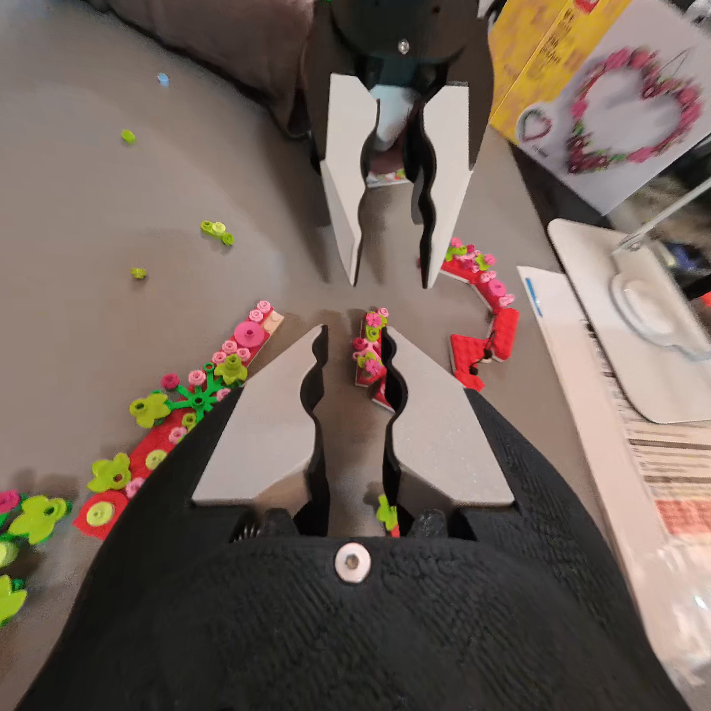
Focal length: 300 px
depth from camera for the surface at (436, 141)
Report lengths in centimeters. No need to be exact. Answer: 16 centimeters
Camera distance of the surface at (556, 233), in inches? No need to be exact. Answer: 13 inches
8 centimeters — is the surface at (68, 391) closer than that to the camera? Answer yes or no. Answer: No
